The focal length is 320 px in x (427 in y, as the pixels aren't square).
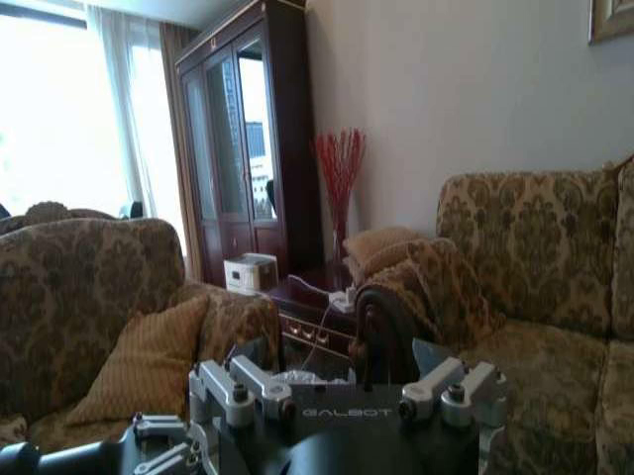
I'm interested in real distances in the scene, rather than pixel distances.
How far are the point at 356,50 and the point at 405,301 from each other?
1615 mm

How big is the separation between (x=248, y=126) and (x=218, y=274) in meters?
1.27

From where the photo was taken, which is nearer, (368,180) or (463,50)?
(463,50)

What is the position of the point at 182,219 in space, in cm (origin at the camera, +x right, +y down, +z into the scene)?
(-154.1, -20.3, 366.8)

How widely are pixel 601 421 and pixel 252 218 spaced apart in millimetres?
2448

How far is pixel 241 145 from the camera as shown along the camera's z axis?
9.255ft

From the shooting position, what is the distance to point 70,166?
305.3 centimetres

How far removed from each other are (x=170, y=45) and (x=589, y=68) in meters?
3.68

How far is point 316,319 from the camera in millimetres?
1792

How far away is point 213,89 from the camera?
10.051 ft

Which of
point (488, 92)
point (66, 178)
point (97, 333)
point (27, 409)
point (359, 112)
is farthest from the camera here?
point (66, 178)

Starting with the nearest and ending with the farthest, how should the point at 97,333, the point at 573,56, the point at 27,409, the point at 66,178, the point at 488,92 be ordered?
the point at 27,409
the point at 97,333
the point at 573,56
the point at 488,92
the point at 66,178

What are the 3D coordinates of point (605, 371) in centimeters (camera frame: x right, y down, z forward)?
(97.8, 32.8, 108.0)

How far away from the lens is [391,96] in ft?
7.24

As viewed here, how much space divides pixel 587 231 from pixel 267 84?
204.8cm

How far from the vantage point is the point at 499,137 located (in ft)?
5.83

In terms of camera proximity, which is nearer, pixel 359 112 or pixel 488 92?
pixel 488 92

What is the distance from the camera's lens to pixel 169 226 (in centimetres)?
166.8

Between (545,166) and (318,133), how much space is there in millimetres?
1638

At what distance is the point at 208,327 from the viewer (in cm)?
129.6

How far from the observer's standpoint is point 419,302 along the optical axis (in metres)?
1.34

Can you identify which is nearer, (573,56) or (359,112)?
(573,56)

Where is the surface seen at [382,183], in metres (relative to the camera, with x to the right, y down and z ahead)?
(0.470, -0.324, 2.339)
